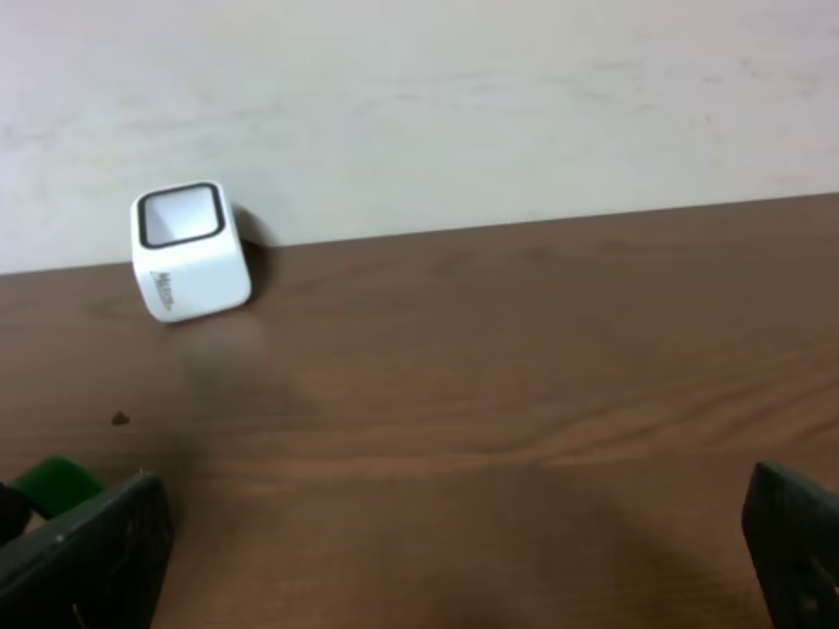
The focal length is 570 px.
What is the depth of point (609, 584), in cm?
24.8
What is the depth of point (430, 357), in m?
0.408
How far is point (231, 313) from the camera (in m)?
0.495
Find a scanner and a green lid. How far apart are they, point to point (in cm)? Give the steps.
Scanner: pixel (187, 250), depth ≈ 46.8 cm
Green lid: pixel (56, 479), depth ≈ 25.4 cm
Gap in the image plane ≈ 13.2 cm
Depth gap = 46.8 - 25.4 = 21.4 cm
Distance = √(gap in the image plane² + depth gap²) = √(13.2² + 21.4²) = 25.1 cm
